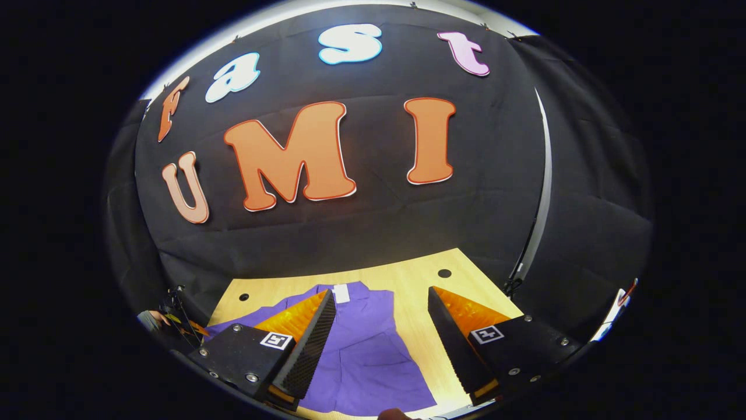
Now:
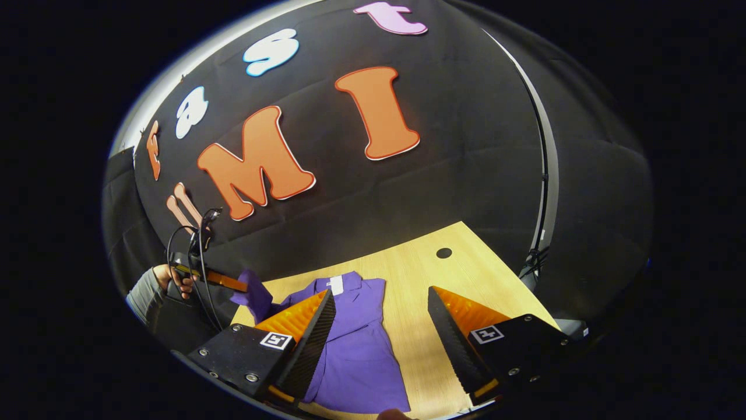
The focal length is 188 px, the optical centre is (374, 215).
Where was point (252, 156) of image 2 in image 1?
[297, 147]
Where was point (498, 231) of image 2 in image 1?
[485, 260]
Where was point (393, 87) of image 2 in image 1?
[448, 122]
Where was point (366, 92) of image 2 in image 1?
[427, 121]
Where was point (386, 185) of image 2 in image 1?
[412, 207]
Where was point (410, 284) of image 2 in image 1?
[415, 296]
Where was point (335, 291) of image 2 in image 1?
[341, 298]
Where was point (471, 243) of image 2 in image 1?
[467, 267]
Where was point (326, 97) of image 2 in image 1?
[392, 112]
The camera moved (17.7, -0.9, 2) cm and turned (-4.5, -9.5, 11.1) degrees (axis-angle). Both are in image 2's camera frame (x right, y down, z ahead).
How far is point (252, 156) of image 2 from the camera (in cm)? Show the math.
Same point in image 1: (297, 147)
Lens distortion: too large to triangulate
Depth ≈ 42.7 cm
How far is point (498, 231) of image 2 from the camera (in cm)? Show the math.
Same point in image 1: (485, 260)
Lens distortion: too large to triangulate
Depth ≈ 68.4 cm
